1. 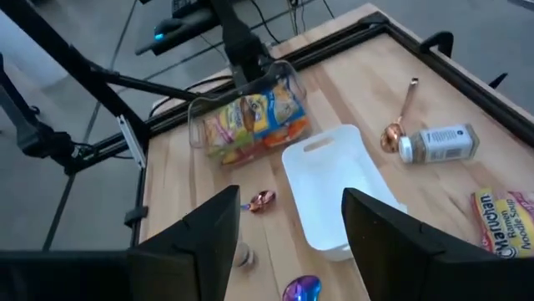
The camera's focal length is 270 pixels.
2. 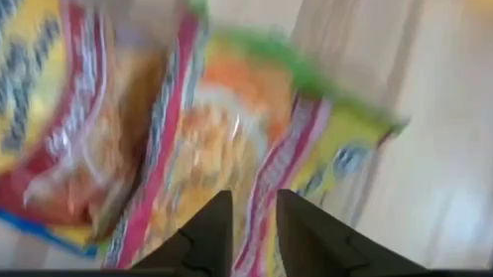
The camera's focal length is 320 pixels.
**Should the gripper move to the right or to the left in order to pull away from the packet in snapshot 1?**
left

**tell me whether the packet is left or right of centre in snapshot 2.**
left

